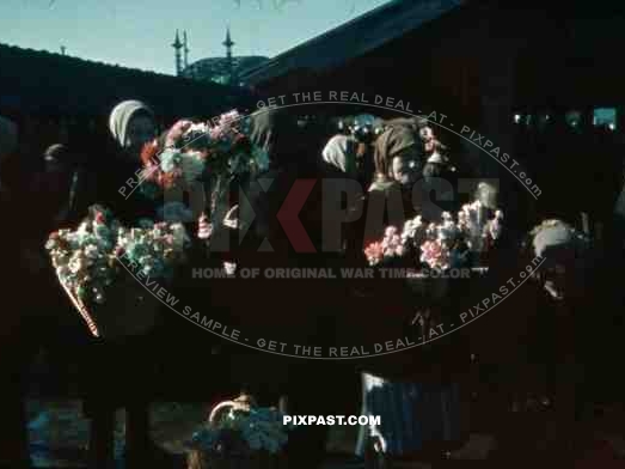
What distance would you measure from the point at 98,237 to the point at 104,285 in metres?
0.26

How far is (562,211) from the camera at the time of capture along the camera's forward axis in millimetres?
6045

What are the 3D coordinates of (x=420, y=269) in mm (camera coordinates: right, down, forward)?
(452, 148, 3061)

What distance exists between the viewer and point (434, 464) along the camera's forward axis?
12.7 feet

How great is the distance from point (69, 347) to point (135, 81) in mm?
6468

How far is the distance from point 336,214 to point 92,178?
1.48 m

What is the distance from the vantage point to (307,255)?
353cm

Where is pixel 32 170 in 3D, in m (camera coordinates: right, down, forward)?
(-2.59, -0.59, 6.78)

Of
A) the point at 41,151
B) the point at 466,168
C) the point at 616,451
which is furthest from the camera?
the point at 41,151

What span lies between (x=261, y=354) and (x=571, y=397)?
1.47 meters

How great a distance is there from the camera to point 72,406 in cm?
568

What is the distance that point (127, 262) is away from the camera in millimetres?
3137

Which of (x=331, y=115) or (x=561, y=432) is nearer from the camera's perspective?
(x=561, y=432)

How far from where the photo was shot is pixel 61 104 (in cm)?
829

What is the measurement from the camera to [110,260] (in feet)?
10.2

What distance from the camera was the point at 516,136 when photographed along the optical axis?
5.99 m

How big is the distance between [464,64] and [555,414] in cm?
300

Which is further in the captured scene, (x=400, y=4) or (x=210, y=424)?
(x=400, y=4)

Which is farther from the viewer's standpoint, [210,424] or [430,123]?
[430,123]

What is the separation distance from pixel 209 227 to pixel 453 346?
1.30m

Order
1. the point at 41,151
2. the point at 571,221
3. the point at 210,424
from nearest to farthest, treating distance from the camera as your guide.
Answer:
1. the point at 210,424
2. the point at 571,221
3. the point at 41,151

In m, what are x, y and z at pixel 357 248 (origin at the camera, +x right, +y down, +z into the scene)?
(0.21, 0.06, 3.38)

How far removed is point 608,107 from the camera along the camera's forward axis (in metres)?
5.92
